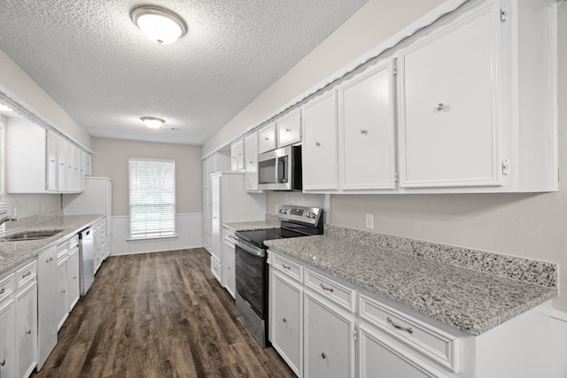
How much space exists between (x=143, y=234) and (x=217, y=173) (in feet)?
11.3

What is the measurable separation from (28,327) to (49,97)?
9.49ft

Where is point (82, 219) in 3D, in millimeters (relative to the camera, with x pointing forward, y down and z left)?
(4227, 473, 3151)

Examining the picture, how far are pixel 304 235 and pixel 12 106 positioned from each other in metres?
3.13

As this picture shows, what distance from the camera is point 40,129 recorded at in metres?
3.17

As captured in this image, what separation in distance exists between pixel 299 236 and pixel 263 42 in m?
1.78

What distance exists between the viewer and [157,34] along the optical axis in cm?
198

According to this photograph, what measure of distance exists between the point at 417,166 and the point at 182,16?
1905 mm

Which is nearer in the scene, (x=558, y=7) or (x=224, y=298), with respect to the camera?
(x=558, y=7)

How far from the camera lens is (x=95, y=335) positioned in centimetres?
259

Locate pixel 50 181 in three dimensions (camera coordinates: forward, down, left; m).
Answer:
(3.35, -0.10, 2.90)

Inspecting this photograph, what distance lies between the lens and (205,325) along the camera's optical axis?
2781 millimetres

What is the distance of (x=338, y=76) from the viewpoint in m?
2.09

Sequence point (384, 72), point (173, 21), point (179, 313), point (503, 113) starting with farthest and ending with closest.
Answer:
point (179, 313) > point (173, 21) > point (384, 72) > point (503, 113)

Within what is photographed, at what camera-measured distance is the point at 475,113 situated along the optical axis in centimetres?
115

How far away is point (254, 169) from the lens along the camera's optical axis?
11.6ft

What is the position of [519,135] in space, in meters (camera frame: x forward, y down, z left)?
(1.07, -0.21, -0.94)

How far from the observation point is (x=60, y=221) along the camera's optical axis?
392 centimetres

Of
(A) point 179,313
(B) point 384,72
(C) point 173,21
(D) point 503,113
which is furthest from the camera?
(A) point 179,313

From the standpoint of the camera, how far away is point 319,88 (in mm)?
2332

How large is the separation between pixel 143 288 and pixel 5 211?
1.83 meters

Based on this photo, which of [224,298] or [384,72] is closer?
[384,72]

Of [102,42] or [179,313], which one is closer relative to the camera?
[102,42]
